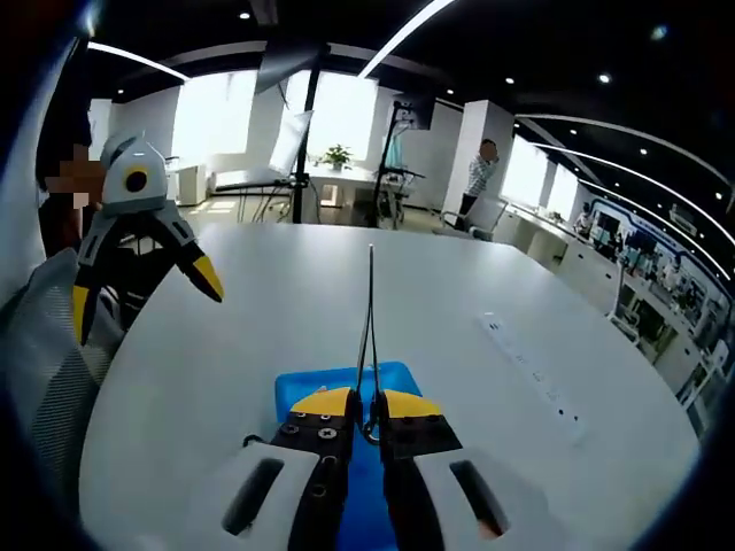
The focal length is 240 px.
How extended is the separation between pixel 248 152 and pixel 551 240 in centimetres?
495.2

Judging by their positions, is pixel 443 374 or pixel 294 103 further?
pixel 294 103

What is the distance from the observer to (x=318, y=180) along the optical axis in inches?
79.90

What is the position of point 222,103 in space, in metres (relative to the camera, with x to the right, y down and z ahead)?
(-2.617, -3.163, 2.871)

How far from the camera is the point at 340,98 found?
3301mm

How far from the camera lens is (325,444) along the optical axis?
6.2 cm

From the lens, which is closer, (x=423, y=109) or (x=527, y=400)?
(x=527, y=400)

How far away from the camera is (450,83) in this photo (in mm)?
3007

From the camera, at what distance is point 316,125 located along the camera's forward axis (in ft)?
11.261

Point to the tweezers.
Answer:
(368, 311)

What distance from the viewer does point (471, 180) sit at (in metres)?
2.576

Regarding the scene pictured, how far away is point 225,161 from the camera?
342.9cm

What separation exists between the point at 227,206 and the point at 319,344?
396.4 cm

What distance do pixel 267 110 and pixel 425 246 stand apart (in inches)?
169.10

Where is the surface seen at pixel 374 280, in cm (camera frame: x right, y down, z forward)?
(1.2, 0.0, 46.6)

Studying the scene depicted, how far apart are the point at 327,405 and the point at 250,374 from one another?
7.45 inches

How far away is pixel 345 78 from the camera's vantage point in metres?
3.133

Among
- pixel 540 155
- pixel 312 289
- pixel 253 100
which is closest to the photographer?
pixel 312 289
